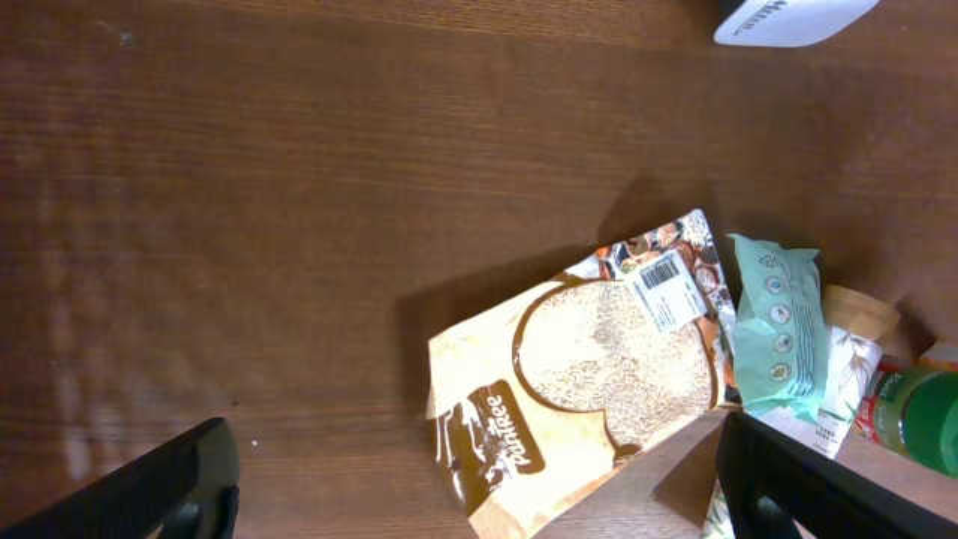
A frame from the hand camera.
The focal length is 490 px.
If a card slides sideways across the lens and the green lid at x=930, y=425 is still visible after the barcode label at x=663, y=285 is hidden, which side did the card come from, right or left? Left
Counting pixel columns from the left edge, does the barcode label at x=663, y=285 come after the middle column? Yes
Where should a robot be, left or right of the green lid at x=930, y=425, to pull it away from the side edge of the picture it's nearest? Left
